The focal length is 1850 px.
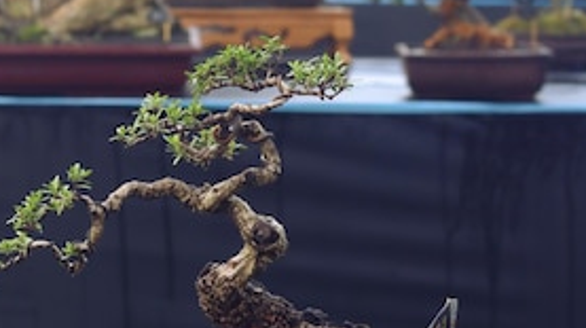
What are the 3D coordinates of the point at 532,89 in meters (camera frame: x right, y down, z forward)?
(0.50, -0.15, 3.86)

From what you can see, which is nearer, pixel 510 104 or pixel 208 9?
pixel 510 104

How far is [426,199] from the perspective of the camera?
128 inches

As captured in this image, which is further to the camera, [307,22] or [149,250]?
[307,22]

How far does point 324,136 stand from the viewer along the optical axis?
325 centimetres

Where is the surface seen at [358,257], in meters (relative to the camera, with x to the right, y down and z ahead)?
(0.12, 0.16, 3.25)

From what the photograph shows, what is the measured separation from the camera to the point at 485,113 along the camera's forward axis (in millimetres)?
3248

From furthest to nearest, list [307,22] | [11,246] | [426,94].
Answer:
[307,22] > [426,94] > [11,246]

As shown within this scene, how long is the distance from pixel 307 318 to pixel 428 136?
3.57ft

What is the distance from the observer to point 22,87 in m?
3.61

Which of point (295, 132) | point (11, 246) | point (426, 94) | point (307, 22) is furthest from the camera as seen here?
point (307, 22)

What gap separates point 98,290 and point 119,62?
55 cm

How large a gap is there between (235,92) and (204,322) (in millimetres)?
934

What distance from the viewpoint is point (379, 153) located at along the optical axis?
3.24 metres

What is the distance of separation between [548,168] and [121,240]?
76cm

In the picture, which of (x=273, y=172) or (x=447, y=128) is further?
(x=447, y=128)

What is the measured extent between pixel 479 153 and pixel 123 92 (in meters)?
0.78

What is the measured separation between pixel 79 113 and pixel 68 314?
354 millimetres

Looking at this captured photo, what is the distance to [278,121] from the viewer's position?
127 inches

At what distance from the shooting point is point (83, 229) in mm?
3262

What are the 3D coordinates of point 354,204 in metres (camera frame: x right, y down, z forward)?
(0.11, 0.07, 3.24)

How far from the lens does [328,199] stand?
3249 mm

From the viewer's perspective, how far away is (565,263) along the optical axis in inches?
127
